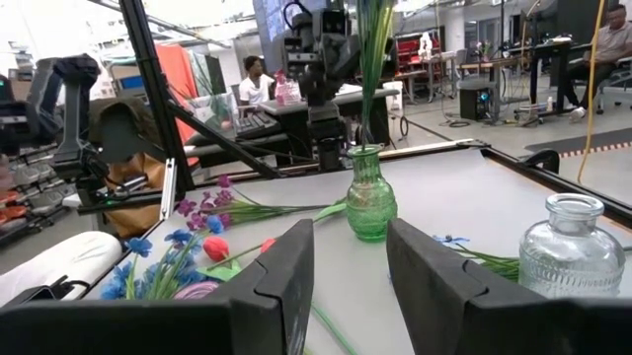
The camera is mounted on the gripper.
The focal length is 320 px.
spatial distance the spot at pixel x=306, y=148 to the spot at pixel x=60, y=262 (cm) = 74.9
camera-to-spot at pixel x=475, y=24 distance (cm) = 478.2
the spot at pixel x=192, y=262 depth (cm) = 47.5
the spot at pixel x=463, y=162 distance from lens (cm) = 70.8
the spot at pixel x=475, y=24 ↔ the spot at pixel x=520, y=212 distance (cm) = 533.1
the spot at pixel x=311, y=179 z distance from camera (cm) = 75.8
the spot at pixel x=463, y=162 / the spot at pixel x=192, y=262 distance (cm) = 58.4
